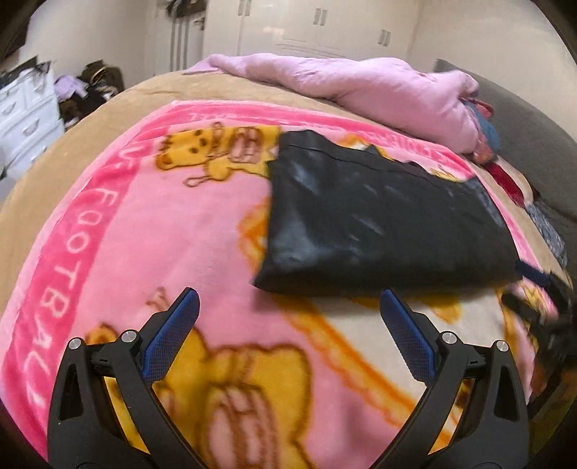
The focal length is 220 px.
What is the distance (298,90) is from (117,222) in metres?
0.884

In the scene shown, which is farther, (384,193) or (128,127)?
(128,127)

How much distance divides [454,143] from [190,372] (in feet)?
3.576

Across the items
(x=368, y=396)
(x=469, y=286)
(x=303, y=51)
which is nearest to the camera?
(x=368, y=396)

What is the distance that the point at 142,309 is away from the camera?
0.459 ft

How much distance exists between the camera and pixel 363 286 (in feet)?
0.602

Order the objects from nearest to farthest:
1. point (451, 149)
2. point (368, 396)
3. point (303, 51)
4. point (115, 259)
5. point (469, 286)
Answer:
point (368, 396) → point (115, 259) → point (469, 286) → point (451, 149) → point (303, 51)

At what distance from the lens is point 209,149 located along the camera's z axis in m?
0.334

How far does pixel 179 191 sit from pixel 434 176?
428mm

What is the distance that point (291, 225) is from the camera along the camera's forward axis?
0.196m

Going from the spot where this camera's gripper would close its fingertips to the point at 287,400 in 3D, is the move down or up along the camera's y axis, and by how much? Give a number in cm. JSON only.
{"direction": "down", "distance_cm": 8.9}

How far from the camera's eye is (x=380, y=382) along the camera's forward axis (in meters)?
0.143

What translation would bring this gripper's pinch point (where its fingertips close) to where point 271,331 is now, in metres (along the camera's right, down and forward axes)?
(-0.013, 0.047, 0.036)

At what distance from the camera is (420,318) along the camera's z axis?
0.079 metres

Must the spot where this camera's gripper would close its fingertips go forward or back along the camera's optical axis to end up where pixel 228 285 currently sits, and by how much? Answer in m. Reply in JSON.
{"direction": "forward", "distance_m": 0.057}

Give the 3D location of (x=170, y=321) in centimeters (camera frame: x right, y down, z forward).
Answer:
(-5.0, 3.9, 8.0)

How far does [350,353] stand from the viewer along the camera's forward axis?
162mm

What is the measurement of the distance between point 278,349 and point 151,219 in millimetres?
189

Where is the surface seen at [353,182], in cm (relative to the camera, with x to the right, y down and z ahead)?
(8.2, -6.1, 27.0)

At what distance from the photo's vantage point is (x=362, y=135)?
504 millimetres

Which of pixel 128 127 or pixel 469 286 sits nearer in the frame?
pixel 469 286

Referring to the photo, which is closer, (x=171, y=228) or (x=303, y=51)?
(x=171, y=228)

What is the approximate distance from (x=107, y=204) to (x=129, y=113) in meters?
0.472

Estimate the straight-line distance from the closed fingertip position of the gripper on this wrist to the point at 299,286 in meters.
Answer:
0.048

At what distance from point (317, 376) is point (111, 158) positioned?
0.422 m

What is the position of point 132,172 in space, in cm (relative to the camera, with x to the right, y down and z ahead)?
(-23.2, -8.5, 26.3)

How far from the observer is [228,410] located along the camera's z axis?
0.114 metres
